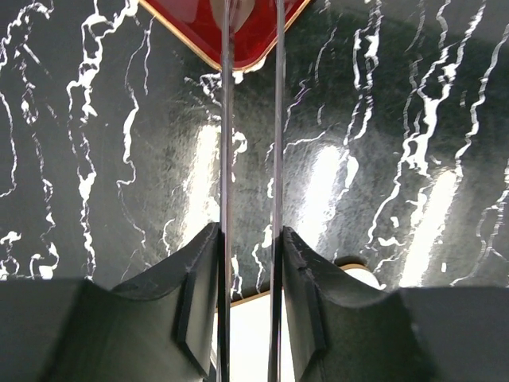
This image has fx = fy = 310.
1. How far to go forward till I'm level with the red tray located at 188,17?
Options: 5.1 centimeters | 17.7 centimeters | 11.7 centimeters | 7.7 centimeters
17.7 centimeters
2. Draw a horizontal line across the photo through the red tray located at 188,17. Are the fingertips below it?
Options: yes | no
yes
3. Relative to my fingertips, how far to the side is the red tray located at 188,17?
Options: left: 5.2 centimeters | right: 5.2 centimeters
left: 5.2 centimeters
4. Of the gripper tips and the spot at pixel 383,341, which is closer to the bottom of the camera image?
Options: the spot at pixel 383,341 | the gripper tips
the spot at pixel 383,341
